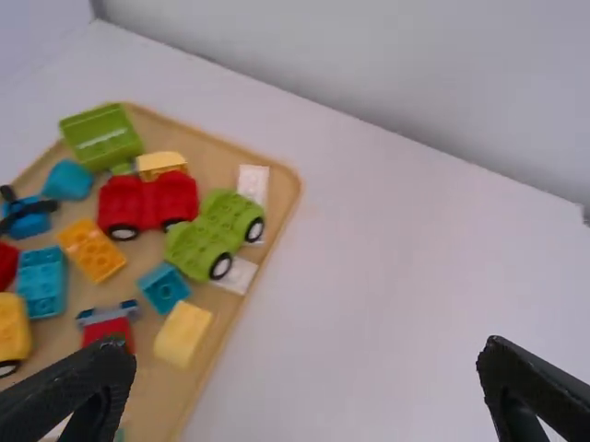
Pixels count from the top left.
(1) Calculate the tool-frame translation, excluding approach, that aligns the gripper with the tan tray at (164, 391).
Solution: 11.2 cm left, 17.6 cm down.
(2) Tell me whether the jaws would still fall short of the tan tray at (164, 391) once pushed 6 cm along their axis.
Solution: Yes.
